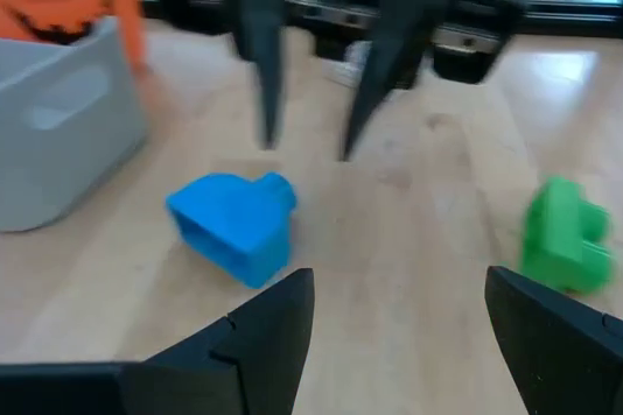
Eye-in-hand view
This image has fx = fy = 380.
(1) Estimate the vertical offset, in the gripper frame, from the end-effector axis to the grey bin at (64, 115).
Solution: Up: 3.5 cm.
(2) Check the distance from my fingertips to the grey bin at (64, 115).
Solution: 22.3 cm.
